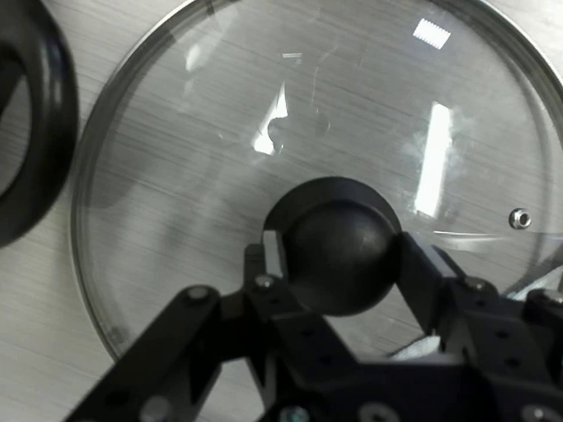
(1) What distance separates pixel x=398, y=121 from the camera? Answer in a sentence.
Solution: It's roughly 209 mm from the lens.
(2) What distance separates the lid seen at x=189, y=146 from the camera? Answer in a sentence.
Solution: It's roughly 211 mm from the lens.
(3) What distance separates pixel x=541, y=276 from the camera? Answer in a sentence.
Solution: It's roughly 226 mm from the lens.
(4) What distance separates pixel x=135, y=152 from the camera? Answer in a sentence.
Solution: It's roughly 212 mm from the lens.
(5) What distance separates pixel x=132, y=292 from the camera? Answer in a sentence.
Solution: It's roughly 228 mm from the lens.
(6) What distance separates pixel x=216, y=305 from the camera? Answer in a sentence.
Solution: It's roughly 113 mm from the lens.
